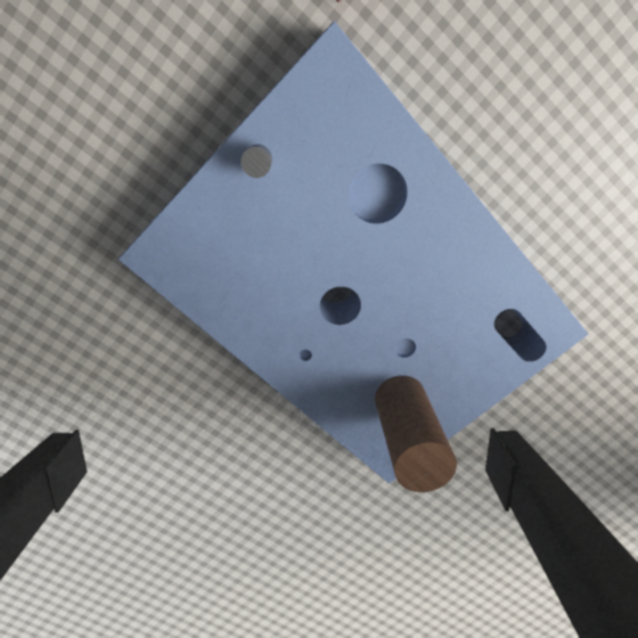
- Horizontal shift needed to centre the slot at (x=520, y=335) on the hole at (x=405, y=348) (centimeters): 5.3
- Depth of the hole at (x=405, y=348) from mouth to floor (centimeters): 0.3
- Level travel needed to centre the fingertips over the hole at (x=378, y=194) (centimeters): 6.1
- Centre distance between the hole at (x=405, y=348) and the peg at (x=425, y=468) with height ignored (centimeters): 2.6
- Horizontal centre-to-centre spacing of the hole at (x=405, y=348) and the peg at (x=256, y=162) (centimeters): 10.3
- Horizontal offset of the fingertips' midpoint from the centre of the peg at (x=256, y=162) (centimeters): 6.4
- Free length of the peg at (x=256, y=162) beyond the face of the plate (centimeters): 1.3
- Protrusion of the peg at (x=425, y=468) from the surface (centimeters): 4.9
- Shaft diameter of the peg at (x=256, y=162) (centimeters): 1.1
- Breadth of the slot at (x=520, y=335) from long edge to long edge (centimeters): 1.3
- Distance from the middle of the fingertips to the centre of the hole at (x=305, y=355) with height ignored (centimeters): 2.3
